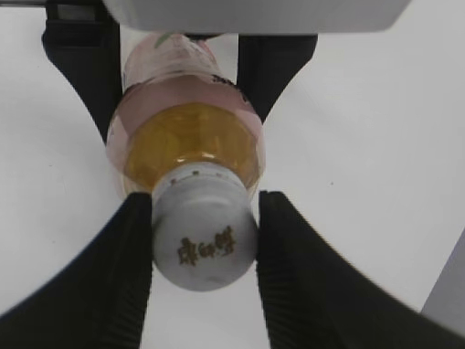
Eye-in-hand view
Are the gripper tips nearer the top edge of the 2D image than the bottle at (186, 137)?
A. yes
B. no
B
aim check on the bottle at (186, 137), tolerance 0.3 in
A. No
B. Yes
A
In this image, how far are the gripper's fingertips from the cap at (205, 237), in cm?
0.9 cm.
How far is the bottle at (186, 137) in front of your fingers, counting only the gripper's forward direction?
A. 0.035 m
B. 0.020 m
B
